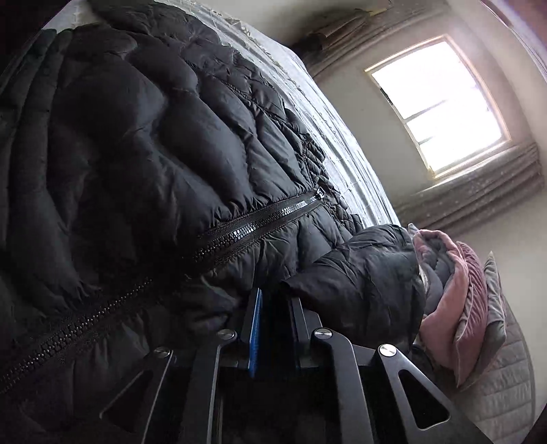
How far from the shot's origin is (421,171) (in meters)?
1.733

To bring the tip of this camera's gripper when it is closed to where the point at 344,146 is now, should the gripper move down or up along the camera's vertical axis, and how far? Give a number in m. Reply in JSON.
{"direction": "up", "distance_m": 0.325}

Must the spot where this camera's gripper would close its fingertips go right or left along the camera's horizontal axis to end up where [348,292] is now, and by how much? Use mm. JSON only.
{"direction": "right", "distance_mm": 45}

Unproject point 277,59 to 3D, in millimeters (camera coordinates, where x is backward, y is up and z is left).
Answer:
(-502, 591, -4)

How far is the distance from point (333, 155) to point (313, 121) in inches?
3.74

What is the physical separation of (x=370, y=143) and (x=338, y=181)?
1.906m

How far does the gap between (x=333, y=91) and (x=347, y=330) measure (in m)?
2.279

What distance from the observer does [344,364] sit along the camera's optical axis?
61 mm

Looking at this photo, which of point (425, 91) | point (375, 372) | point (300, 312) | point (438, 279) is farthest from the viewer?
point (425, 91)

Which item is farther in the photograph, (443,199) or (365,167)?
(443,199)

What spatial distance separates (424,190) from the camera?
1674 mm

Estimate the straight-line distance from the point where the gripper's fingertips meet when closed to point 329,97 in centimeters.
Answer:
226.0

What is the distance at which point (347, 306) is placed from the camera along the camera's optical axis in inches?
4.66

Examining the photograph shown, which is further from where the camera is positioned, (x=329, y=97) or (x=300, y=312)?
(x=329, y=97)

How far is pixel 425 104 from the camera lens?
56.01 inches

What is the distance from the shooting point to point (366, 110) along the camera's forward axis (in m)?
1.678

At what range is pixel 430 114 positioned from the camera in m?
1.452

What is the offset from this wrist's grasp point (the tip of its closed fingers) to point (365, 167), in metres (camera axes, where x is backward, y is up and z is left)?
(-0.660, 0.333, -0.380)

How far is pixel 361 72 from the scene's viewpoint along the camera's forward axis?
1.477 m

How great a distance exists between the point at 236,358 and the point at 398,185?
2345 mm

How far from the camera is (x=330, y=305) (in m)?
0.113

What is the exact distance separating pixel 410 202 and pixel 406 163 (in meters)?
0.418

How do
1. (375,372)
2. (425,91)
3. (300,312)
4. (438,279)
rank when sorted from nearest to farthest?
1. (375,372)
2. (300,312)
3. (438,279)
4. (425,91)

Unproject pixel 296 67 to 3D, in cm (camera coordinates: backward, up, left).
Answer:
(-73.0, 80.0, -9.7)

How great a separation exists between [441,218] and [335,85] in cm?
178.4

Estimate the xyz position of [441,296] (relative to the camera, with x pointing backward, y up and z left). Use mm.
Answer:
(-613, -233, -658)

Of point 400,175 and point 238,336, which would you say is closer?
point 238,336
